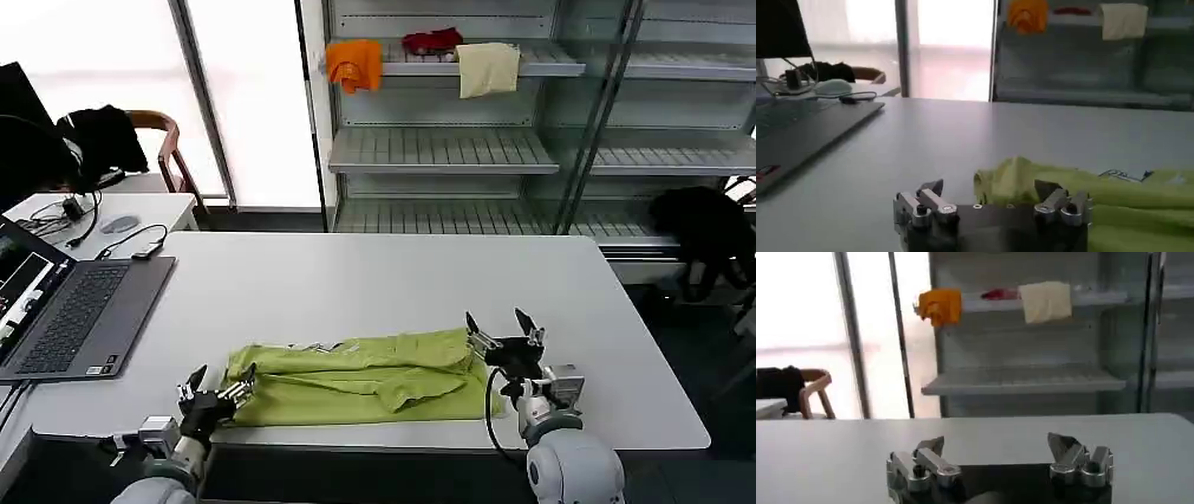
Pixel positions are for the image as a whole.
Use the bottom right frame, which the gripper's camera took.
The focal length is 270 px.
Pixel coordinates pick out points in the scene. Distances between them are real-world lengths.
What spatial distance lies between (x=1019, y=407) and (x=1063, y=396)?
0.25 metres

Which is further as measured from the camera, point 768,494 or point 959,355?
point 959,355

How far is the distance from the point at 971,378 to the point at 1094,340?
69.9cm

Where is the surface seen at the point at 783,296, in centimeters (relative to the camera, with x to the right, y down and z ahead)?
(-135.3, -57.4, 195.9)

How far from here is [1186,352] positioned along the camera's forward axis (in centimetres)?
131.6

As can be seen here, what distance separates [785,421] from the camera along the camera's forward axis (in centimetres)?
74.0

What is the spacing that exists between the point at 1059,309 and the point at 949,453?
809 millimetres

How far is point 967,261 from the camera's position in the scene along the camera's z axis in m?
1.46

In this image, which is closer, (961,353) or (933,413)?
(961,353)

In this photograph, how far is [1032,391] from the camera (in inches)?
44.73

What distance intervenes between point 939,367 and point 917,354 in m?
0.31

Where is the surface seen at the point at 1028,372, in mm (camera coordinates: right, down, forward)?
(277, -28, 1351)

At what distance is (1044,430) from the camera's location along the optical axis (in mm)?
547

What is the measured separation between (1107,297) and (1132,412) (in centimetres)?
47.9

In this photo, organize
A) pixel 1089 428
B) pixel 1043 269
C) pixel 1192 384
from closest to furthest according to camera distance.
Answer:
pixel 1089 428
pixel 1192 384
pixel 1043 269

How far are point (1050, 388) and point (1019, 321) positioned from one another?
487 mm

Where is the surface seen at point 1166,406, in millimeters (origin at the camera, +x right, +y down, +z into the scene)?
(1008, 151, 1322)

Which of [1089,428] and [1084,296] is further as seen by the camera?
[1084,296]

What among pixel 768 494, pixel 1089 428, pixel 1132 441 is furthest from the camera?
pixel 1089 428

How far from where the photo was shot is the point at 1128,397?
1094 millimetres

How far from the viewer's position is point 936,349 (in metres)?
1.55

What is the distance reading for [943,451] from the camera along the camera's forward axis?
0.50 metres

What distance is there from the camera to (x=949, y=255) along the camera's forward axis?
4.810 feet
